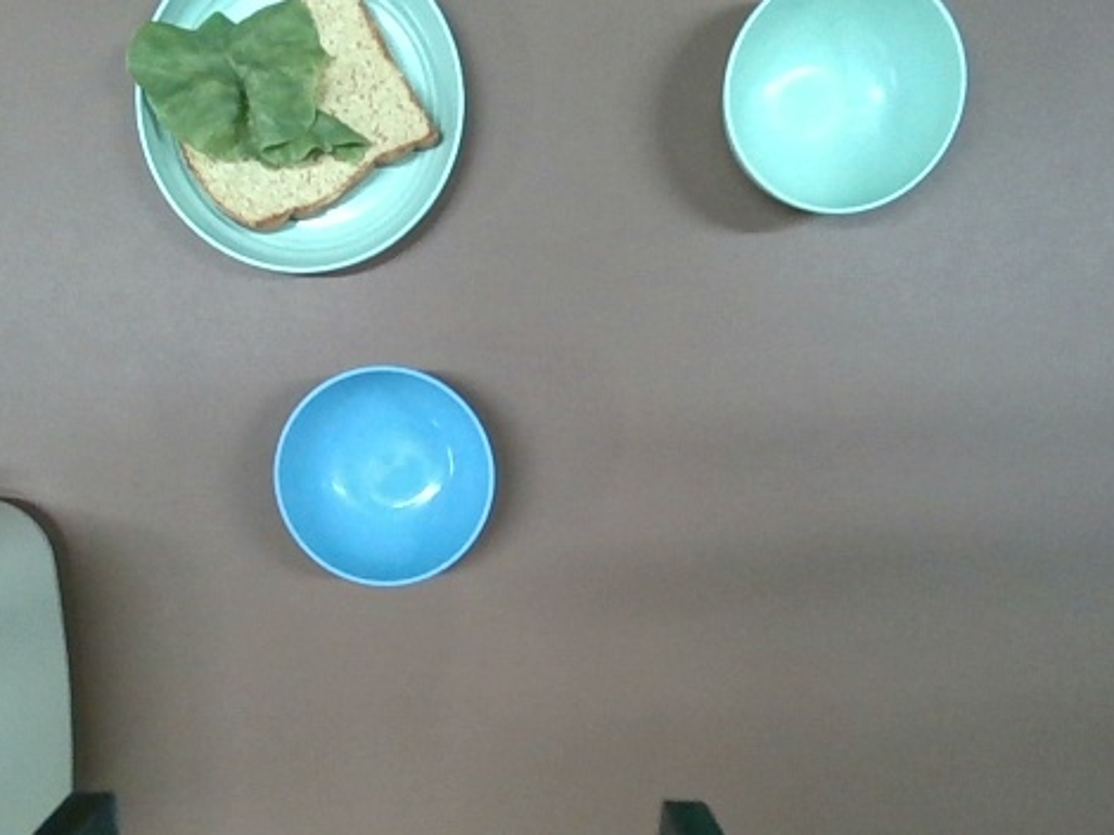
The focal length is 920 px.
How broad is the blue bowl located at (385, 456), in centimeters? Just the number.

13.6

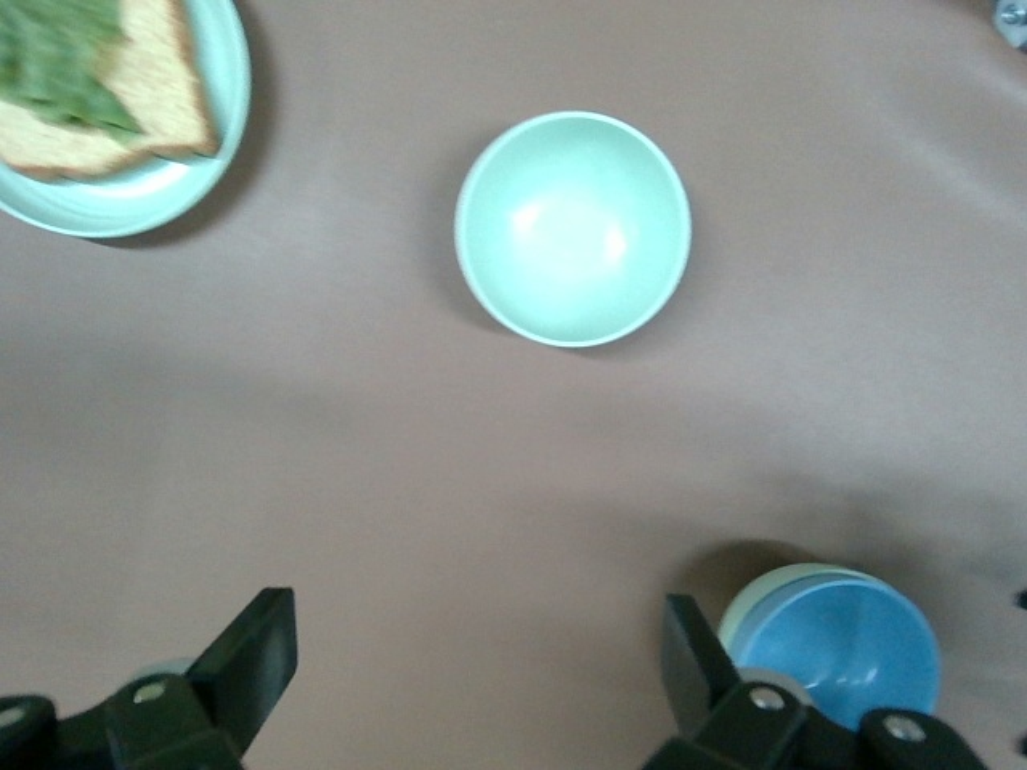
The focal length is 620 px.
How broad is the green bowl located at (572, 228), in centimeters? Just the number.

13.6

